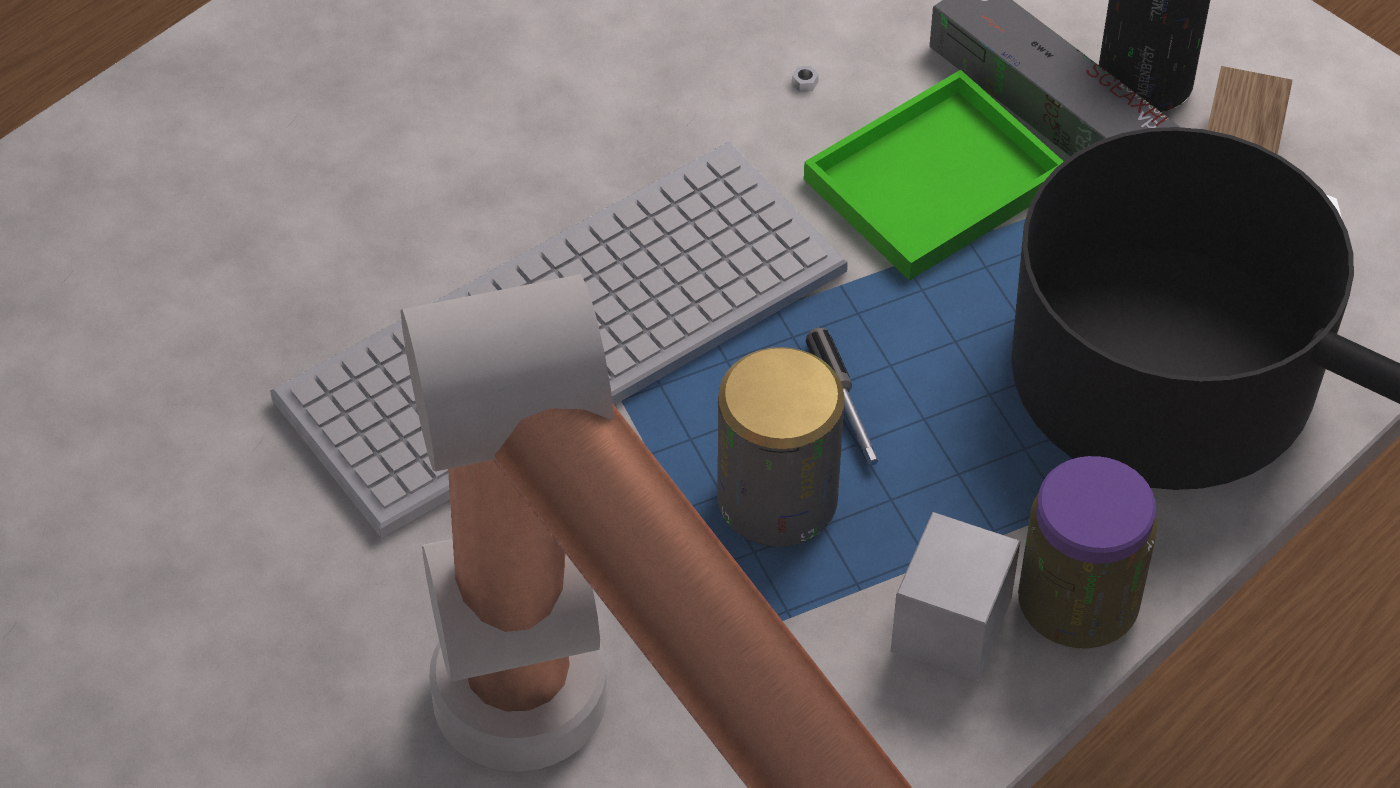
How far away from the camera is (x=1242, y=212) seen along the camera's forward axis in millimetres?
1861

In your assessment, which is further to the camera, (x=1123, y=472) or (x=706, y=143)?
(x=706, y=143)

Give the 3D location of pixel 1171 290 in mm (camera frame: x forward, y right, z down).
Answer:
(1888, 306, -67)

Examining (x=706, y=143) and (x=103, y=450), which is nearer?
(x=103, y=450)

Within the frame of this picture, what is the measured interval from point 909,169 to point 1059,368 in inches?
9.73

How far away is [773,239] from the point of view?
189.8cm

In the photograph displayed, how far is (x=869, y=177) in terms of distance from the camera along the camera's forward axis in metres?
1.95

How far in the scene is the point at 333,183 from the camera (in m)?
1.95

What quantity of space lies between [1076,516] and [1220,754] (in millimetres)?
902

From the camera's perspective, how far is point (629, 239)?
1.90 metres

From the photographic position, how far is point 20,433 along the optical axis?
5.989ft

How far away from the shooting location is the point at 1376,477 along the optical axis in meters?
2.67

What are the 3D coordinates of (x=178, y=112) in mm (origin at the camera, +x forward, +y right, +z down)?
(1988, -356, -192)

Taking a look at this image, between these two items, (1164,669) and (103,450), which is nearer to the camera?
(103,450)

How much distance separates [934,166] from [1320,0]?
1217mm

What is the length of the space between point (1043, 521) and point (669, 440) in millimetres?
272

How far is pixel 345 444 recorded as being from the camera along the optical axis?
1.80m

